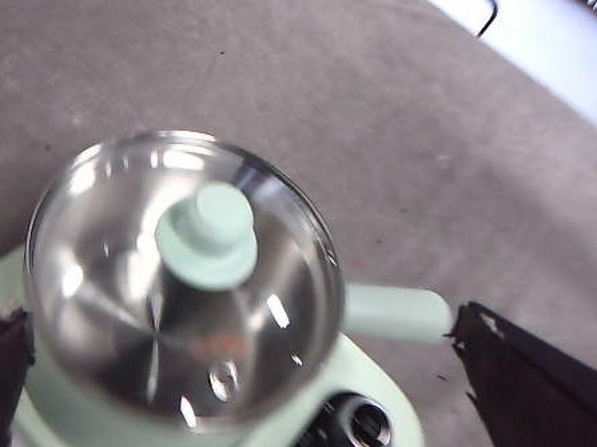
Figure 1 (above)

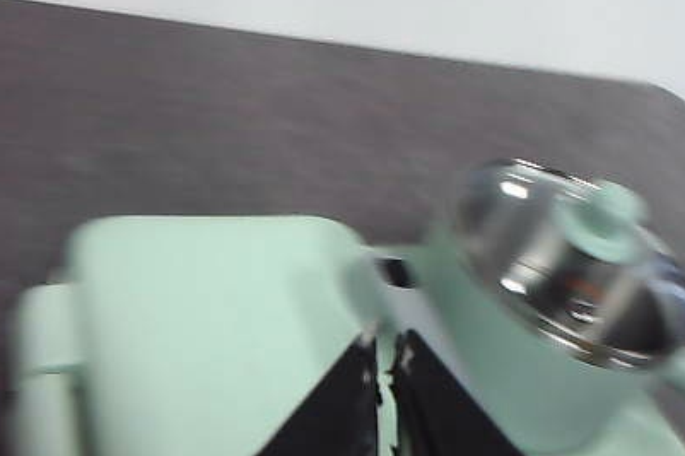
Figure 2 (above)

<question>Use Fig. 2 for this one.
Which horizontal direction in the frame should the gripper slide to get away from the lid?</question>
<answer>left</answer>
